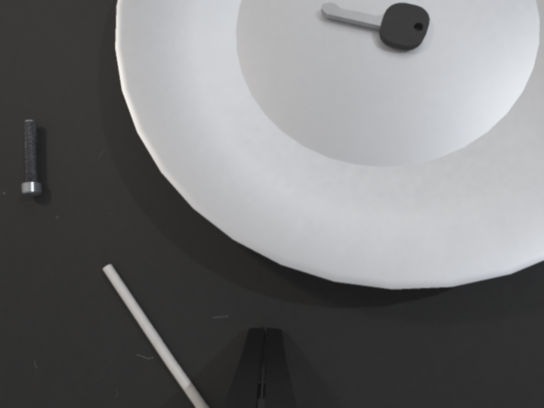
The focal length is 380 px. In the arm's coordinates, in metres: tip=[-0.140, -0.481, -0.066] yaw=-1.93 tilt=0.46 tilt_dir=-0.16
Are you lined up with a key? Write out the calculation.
Key: pixel (387, 23)
Going straight down, the gripper lands at: (265, 333)
Offset right in the image ≈ 0.051 m
Offset up in the image ≈ 0.132 m
Image right, in the arm's axes = (cos(yaw), sin(yaw)) = (cos(-1.93), sin(-1.93)) = (-0.352, -0.936)
Image up, in the arm's axes = (-sin(yaw), cos(yaw)) = (0.936, -0.352)
Move = offset right × image right + offset up × image up = 0.051 × (-0.352, -0.936) + 0.132 × (0.936, -0.352) = (0.106, -0.094) m
Target = tip + move = (-0.140, -0.481) + (0.106, -0.094) = (-0.034, -0.575) m
Distance to move = √(0.106² + (-0.094)²) = 0.142 m
Lined up (within 0.02 m)? 0.142 ≥ 0.02, so no
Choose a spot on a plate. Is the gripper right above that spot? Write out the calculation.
Plate: pixel (349, 132)
Going straight down, the gripper lands at: (265, 333)
Offset right in the image ≈ 0.034 m
Offset up in the image ≈ 0.084 m
Image right, in the arm's axes = (cos(yaw), sin(yaw)) = (cos(-1.93), sin(-1.93)) = (-0.352, -0.936)
Image up, in the arm's axes = (-sin(yaw), cos(yaw)) = (0.936, -0.352)
Move = offset right × image right + offset up × image up = 0.034 × (-0.352, -0.936) + 0.084 × (0.936, -0.352) = (0.067, -0.061) m
Target = tip + move = (-0.140, -0.481) + (0.067, -0.061) = (-0.073, -0.542) m
Distance to move = √(0.067² + (-0.061)²) = 0.091 m
Lined up (within 0.02 m)? 0.091 ≥ 0.02, so no
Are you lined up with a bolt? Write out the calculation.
Bolt: pixel (31, 161)
Going straight down, the gripper lands at: (265, 333)
Offset right in the image ≈ -0.111 m
Offset up in the image ≈ 0.073 m
Image right, in the arm's axes = (cos(yaw), sin(yaw)) = (cos(-1.93), sin(-1.93)) = (-0.352, -0.936)
Image up, in the arm's axes = (-sin(yaw), cos(yaw)) = (0.936, -0.352)
Move = offset right × image right + offset up × image up = -0.111 × (-0.352, -0.936) + 0.073 × (0.936, -0.352) = (0.107, 0.078) m
Target = tip + move = (-0.140, -0.481) + (0.107, 0.078) = (-0.033, -0.403) m
Distance to move = √(0.107² + 0.078²) = 0.132 m
Lined up (within 0.02 m)? 0.132 ≥ 0.02, so no
